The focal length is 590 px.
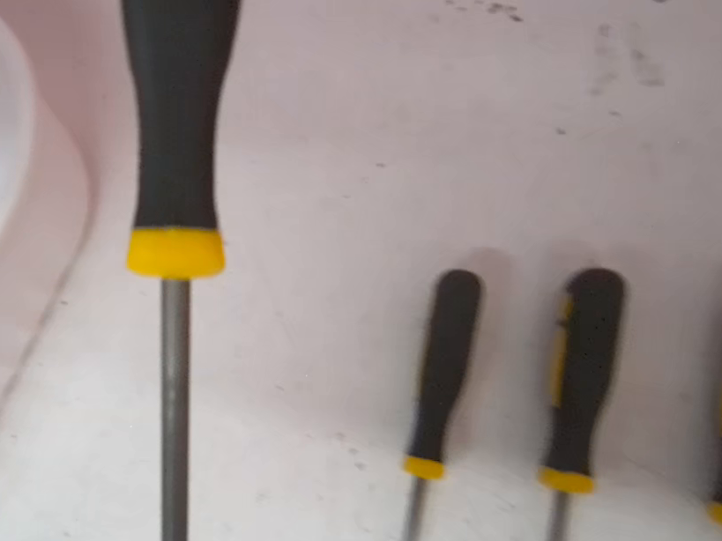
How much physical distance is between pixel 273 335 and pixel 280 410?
2.6 centimetres

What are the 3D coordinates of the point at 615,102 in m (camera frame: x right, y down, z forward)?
(0.077, -0.048, 0.237)

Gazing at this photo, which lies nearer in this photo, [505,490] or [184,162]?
[184,162]

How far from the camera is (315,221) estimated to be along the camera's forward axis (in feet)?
0.757

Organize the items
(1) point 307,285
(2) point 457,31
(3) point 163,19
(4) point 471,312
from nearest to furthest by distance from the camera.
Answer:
(3) point 163,19, (4) point 471,312, (1) point 307,285, (2) point 457,31

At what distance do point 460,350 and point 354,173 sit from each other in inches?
2.92

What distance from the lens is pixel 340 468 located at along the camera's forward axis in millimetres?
207

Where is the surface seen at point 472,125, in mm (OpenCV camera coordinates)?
(35, -45, 238)

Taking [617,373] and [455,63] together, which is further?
[455,63]

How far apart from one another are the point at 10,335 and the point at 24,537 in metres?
0.080

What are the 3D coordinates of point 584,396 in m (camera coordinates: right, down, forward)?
(0.062, 0.037, 0.198)

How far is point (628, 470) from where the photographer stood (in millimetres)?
206

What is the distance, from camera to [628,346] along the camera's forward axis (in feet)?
0.708

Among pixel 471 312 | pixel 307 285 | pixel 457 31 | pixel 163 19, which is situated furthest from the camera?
pixel 457 31

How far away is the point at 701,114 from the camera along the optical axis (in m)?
0.235

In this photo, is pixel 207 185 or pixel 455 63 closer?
pixel 207 185

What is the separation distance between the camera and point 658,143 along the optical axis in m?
0.233

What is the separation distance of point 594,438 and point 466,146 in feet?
0.328

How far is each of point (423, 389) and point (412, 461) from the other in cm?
2.2

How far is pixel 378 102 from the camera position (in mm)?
242

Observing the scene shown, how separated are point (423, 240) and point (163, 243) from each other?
0.157 meters

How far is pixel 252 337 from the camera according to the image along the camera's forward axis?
220 mm

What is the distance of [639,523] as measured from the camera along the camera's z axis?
0.662 feet
